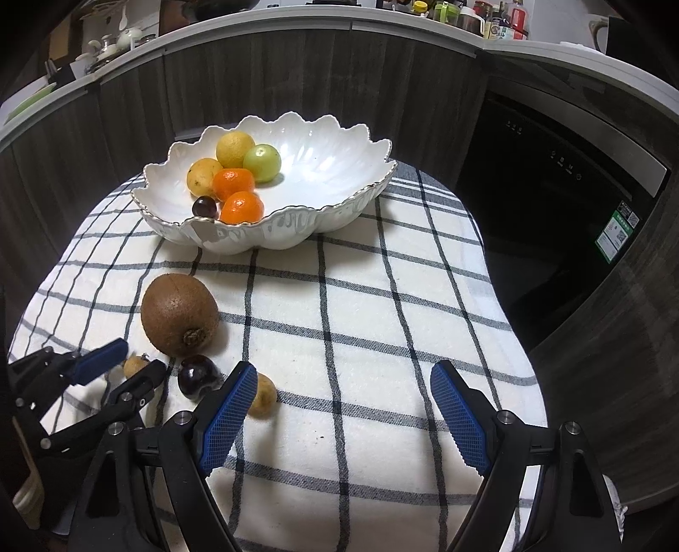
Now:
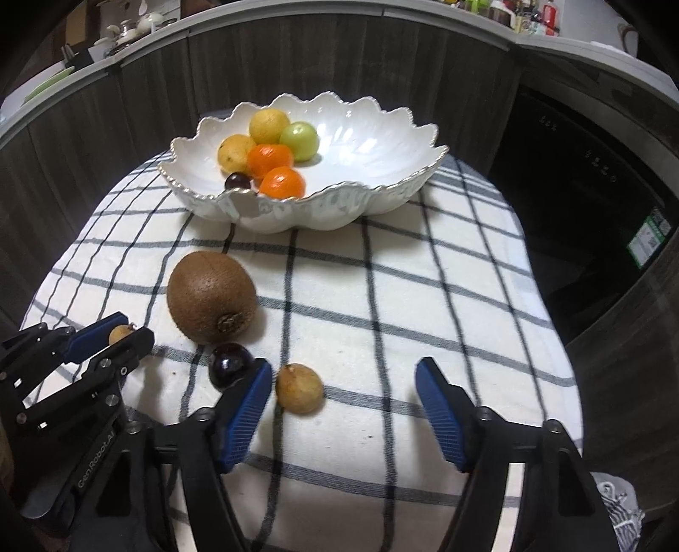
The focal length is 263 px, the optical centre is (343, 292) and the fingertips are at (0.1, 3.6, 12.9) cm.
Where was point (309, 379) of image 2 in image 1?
[265, 385]
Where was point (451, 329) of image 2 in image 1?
[400, 336]
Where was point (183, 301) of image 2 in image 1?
[153, 319]
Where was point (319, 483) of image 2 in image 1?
[277, 480]
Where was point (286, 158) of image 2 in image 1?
[247, 181]
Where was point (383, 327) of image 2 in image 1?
[334, 336]
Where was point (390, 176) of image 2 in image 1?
[346, 192]
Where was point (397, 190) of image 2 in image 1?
[344, 208]
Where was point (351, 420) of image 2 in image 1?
[304, 422]
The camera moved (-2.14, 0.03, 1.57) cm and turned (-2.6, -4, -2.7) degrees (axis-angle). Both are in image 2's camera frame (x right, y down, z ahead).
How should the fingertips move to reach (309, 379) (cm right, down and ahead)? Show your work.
Same point in image 1: (265, 385)
Lens distortion: too large to triangulate
Estimated depth ≈ 12.6 cm
Right of the camera ≈ -1.7 cm
Down from the camera ≈ 4.4 cm
From the fingertips = (right, down, depth) − fingertips = (-1.7, 4.4, 12.6) − (0.1, 3.6, 12.9) = (-1.8, 0.8, -0.3) cm
If I closed now, would that point be between the fingertips? yes
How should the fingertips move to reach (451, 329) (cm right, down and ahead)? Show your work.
Same point in image 1: (400, 336)
Lens distortion: too large to triangulate
Estimated depth ≈ 17.1 cm
Right of the camera ≈ 7.5 cm
Down from the camera ≈ 2.6 cm
From the fingertips = (right, down, depth) − fingertips = (7.5, 2.6, 17.1) − (0.1, 3.6, 12.9) = (7.4, -1.0, 4.2) cm
If I closed now, would that point be between the fingertips? no
